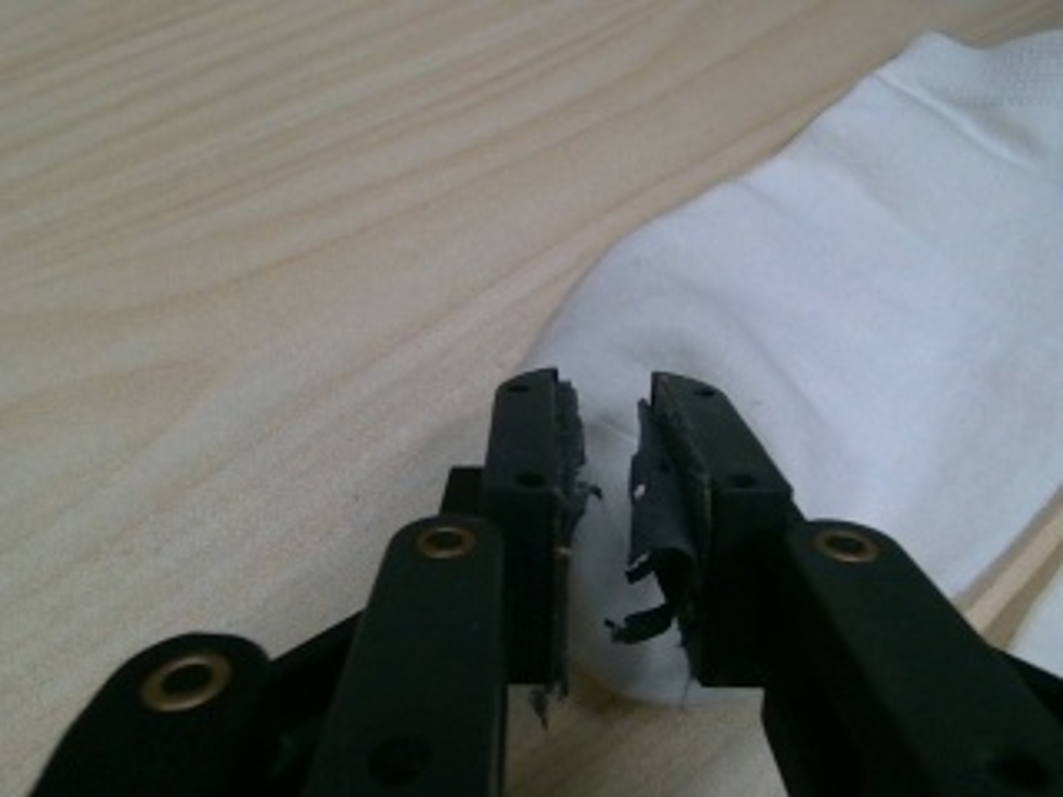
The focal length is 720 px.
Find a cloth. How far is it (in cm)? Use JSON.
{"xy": [935, 290], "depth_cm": 13.2}
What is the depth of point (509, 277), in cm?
13.3
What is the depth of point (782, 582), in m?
0.07
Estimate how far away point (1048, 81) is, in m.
0.17
